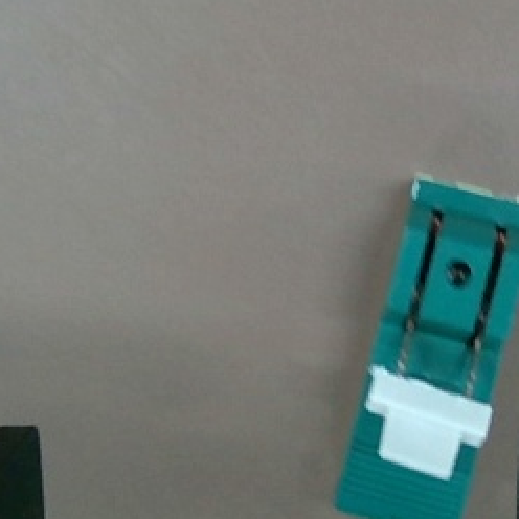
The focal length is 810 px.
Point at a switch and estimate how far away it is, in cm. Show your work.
Location: (438, 360)
Endpoints: (371, 347), (497, 378)
Apparent span = √((497 - 371)² + (378 - 347)²) = 130 px
Physical span ≈ 4.2 cm
Depth = focal length · physical span / apparent span = 810 · 4.2 / 130 = 26.2 cm
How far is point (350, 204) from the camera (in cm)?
31.7
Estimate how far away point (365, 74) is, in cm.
32.0
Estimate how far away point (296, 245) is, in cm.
31.7
